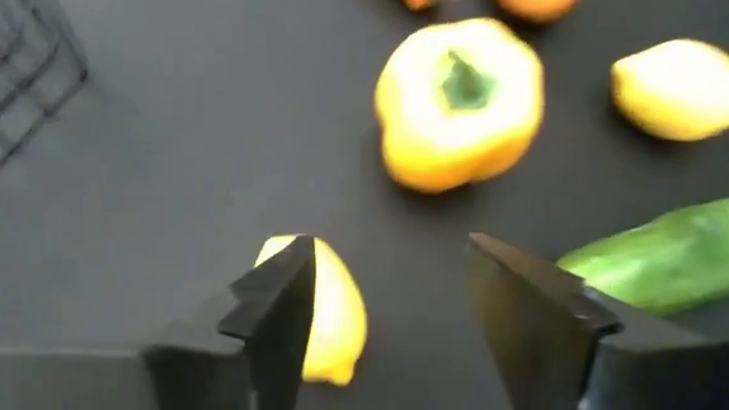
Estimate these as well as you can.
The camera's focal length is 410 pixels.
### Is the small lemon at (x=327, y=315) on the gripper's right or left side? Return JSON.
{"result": "left"}

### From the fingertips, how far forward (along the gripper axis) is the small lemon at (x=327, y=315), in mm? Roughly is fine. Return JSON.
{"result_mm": 46}

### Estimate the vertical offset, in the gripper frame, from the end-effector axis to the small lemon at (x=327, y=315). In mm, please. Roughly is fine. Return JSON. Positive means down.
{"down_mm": 54}

